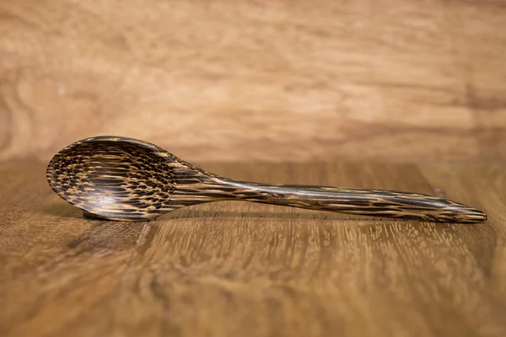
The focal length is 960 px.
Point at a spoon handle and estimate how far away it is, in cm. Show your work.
Location: (358, 202)
Endpoints: (222, 182), (485, 215)
Apparent size = sqrt((485 - 222)**2 + (215 - 182)**2) = 265 px
Physical size ~ 11.8 cm
Depth = focal length * physical size / apparent size = 960 * 11.8 / 265 = 42.7 cm
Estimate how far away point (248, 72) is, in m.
0.56
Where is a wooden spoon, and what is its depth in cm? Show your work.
Location: (185, 184)
Endpoints: (47, 170), (486, 217)
Apparent size = sqrt((486 - 47)**2 + (217 - 170)**2) = 442 px
Physical size ~ 19.6 cm
Depth = focal length * physical size / apparent size = 960 * 19.6 / 442 = 42.6 cm
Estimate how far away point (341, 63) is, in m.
0.56
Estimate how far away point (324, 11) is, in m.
0.56
